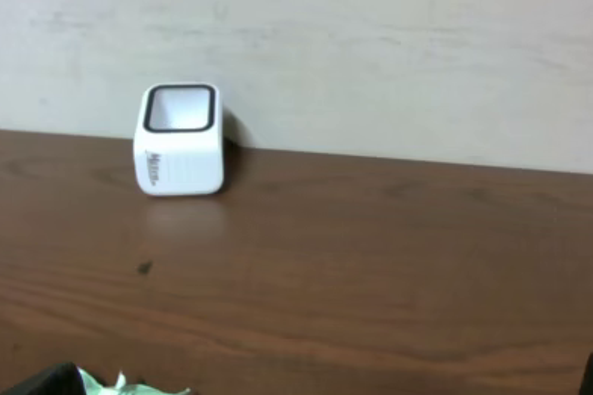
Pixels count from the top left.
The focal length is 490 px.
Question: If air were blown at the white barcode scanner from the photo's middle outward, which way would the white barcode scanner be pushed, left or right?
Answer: Left.

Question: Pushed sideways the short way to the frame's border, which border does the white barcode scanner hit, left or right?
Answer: Left.

